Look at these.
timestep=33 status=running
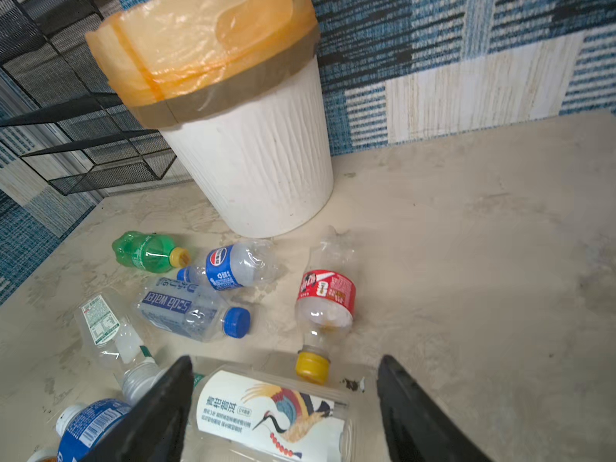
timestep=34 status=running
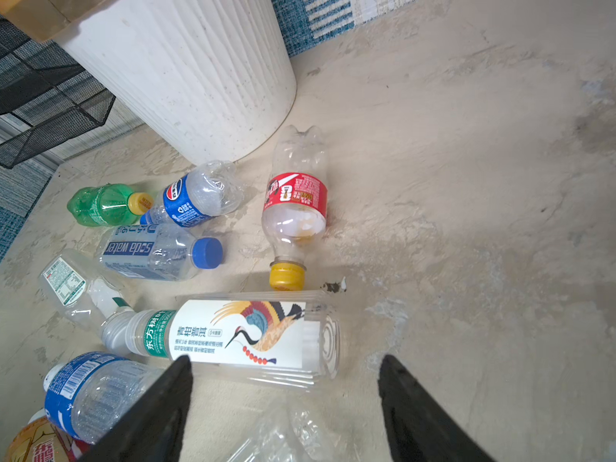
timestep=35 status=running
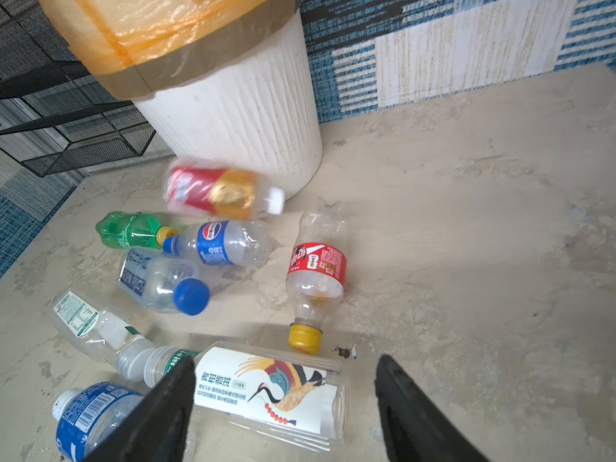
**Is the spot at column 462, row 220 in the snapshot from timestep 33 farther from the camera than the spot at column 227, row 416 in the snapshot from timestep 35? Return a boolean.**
true

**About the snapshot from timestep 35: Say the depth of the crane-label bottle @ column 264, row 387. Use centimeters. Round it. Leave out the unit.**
20

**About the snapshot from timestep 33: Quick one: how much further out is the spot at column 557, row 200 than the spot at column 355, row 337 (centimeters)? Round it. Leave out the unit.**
5

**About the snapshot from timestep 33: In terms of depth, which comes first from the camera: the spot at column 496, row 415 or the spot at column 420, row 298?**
spot at column 496, row 415

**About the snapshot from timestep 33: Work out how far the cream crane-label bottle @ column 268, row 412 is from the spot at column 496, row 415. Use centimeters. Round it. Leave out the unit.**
18

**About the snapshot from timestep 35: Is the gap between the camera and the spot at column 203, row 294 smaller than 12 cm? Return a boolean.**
false

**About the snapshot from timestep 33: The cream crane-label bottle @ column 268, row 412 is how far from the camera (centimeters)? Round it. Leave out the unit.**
20

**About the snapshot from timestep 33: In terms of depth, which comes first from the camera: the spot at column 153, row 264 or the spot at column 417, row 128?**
spot at column 153, row 264

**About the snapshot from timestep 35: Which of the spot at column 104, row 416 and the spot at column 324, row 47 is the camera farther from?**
spot at column 324, row 47

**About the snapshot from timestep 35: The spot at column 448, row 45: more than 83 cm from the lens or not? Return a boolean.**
false

